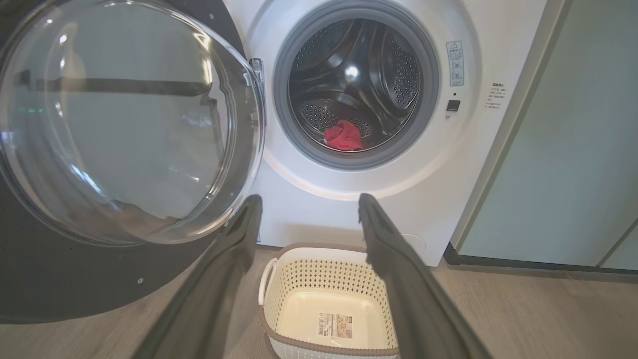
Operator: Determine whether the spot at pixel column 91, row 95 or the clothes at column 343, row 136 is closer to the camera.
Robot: spot at pixel column 91, row 95
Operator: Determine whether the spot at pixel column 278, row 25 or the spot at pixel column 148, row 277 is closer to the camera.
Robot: spot at pixel column 148, row 277
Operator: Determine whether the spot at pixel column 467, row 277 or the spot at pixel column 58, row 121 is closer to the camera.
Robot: spot at pixel column 58, row 121
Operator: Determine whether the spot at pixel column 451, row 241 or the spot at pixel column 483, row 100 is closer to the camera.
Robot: spot at pixel column 483, row 100
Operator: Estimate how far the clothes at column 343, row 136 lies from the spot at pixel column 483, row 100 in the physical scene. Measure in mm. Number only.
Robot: 278
